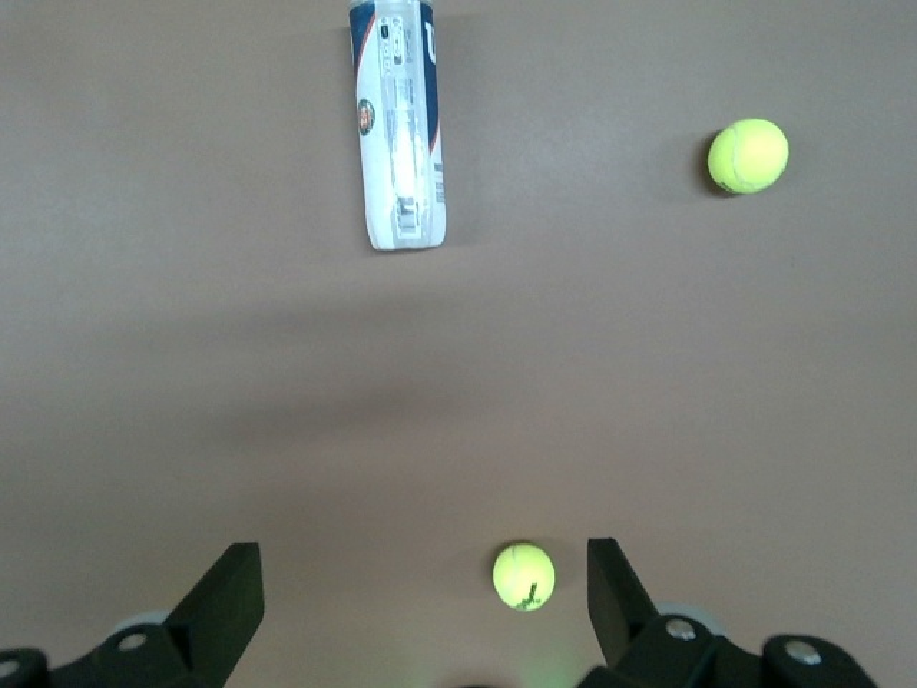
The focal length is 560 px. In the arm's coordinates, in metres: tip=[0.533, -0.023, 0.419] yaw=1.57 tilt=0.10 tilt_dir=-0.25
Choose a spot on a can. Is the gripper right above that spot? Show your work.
Can: at (393, 35)
Spot straight below the gripper: (456, 317)
Error right in the image ≈ -0.046 m
Error up in the image ≈ 0.249 m
Image right, in the arm's axes = (cos(yaw), sin(yaw)) = (cos(1.57), sin(1.57)) = (0.001, 1.000)
Image up, in the arm's axes = (-sin(yaw), cos(yaw)) = (-1.000, 0.001)
Move = error right · image right + error up · image up = -0.046 · (0.001, 1.000) + 0.249 · (-1.000, 0.001) = (-0.249, -0.046) m
Goal = tip + move = (0.533, -0.023) + (-0.249, -0.046) = (0.284, -0.069) m
Distance to move = √((-0.249)² + (-0.046)²) = 0.253 m
Lined up (within 0.02 m)? 0.253 ≥ 0.02, so no
